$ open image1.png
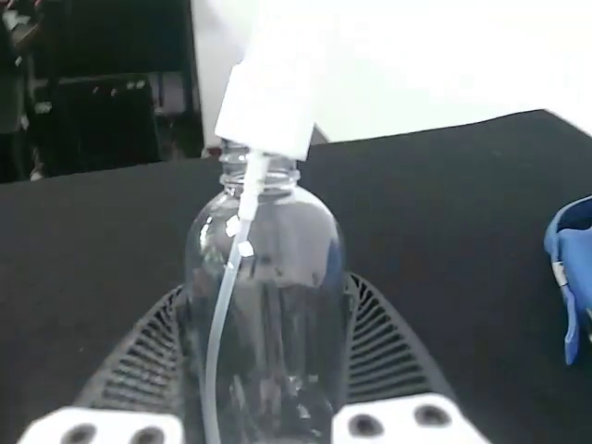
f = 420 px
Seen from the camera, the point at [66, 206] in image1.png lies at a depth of 30.5 centimeters.
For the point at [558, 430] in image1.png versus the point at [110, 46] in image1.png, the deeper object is the point at [110, 46] in image1.png.
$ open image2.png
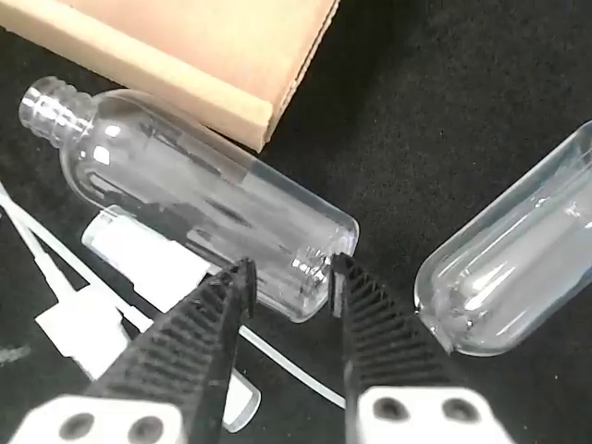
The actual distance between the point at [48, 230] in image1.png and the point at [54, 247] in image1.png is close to 1.9 centimeters.
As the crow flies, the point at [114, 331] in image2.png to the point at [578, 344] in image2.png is 19.0 centimeters.
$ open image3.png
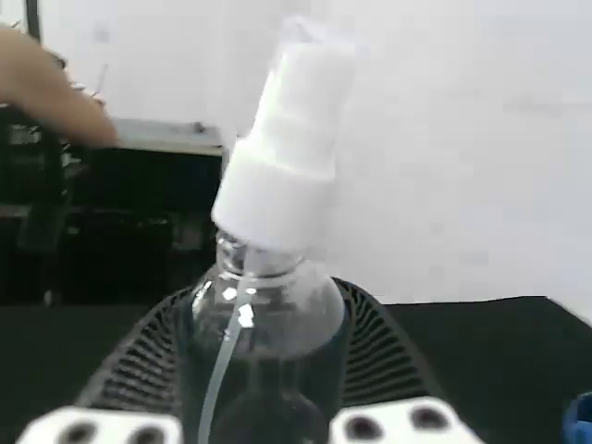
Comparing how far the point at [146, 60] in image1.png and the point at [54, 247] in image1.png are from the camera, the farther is the point at [146, 60] in image1.png.
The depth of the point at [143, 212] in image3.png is 158.1 centimeters.
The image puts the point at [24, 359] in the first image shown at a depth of 20.7 centimeters.
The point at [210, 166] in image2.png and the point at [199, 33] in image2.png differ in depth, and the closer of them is the point at [210, 166] in image2.png.
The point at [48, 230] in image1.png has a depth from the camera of 28.3 centimeters.
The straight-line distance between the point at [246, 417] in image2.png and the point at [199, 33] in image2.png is 15.1 centimeters.
